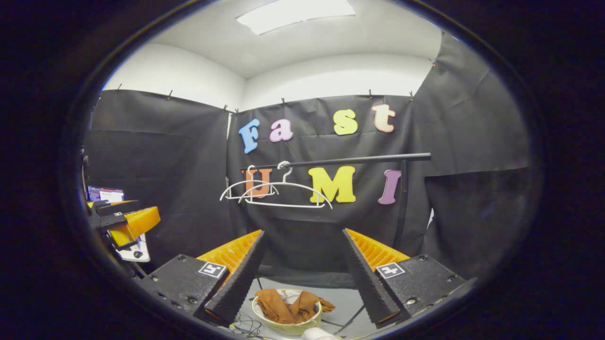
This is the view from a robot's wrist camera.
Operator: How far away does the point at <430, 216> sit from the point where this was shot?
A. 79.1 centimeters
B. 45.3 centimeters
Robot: A.
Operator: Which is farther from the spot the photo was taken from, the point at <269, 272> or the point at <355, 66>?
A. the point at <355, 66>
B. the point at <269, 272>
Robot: A.
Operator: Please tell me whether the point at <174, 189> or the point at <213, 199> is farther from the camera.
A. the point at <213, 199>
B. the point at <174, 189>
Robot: A.
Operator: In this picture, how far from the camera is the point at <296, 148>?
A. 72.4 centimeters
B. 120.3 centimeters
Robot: B.
